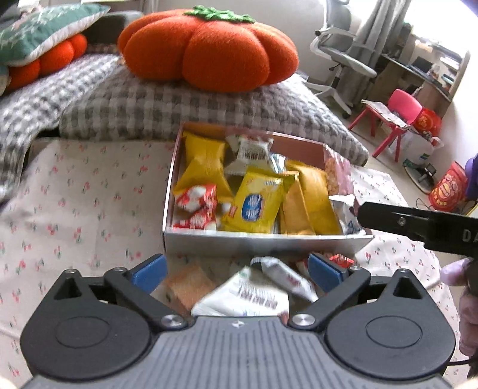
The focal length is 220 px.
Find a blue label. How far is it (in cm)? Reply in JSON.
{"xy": [254, 203], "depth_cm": 24.4}
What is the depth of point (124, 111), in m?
0.30
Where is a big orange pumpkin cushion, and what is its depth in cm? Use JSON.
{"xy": [209, 51], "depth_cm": 26.8}
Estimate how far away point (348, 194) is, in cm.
27.2
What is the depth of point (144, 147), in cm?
32.0
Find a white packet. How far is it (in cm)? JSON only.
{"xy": [239, 299], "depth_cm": 16.8}
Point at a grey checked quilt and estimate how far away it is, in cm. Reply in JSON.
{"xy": [179, 105], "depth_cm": 32.9}
